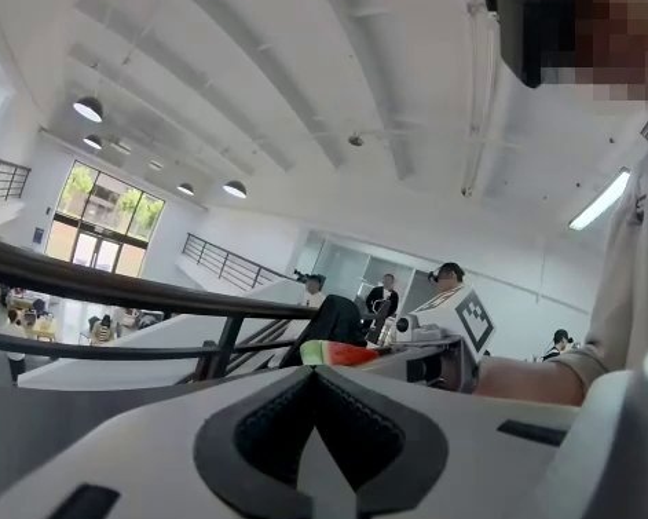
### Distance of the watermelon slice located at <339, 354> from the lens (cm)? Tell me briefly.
The distance from the camera to the watermelon slice located at <339, 354> is 16.2 cm.

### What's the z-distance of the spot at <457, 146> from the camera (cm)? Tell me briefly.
The spot at <457, 146> lies at roughly 222.5 cm from the camera.

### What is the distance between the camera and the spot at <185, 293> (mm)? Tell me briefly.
The z-distance from the camera to the spot at <185, 293> is 517 mm.

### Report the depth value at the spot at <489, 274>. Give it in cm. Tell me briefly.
From where the picture was taken, the spot at <489, 274> is about 249.9 cm away.

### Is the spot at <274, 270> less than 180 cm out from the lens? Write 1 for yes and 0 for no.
0

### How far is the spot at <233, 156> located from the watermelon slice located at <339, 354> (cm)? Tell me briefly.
Going straight from the spot at <233, 156> to the watermelon slice located at <339, 354> covers 509.7 cm.

